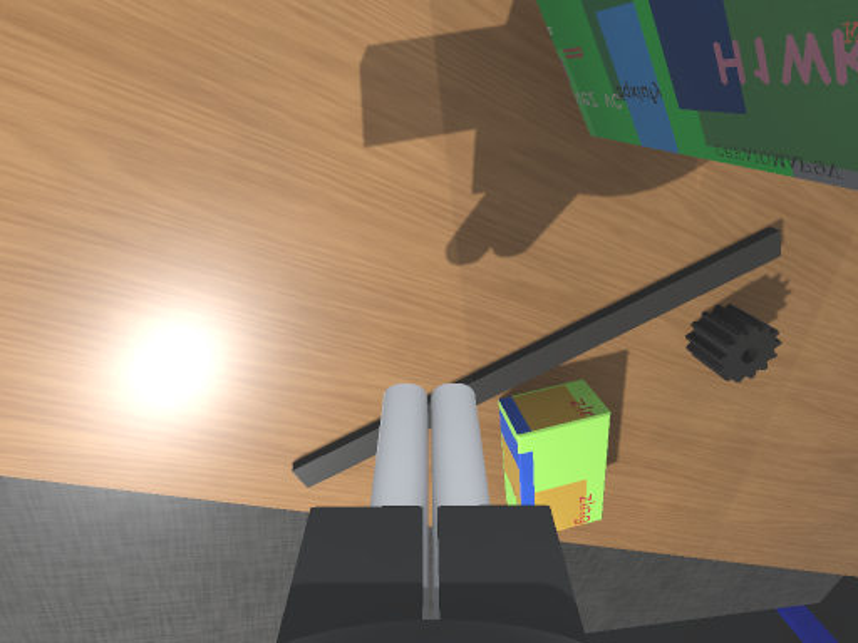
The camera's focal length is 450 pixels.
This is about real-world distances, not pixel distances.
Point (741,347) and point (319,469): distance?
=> 7.2 in.
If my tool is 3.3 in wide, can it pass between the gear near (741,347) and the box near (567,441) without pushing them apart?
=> No.
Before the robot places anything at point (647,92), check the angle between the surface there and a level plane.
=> 90 degrees.
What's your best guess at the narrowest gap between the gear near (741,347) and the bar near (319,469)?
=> 0.5 in.
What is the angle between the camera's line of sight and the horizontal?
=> 60 degrees.
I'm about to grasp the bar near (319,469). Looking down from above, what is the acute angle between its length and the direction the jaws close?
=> 24 degrees.
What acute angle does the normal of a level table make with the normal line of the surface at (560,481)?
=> 0 degrees.
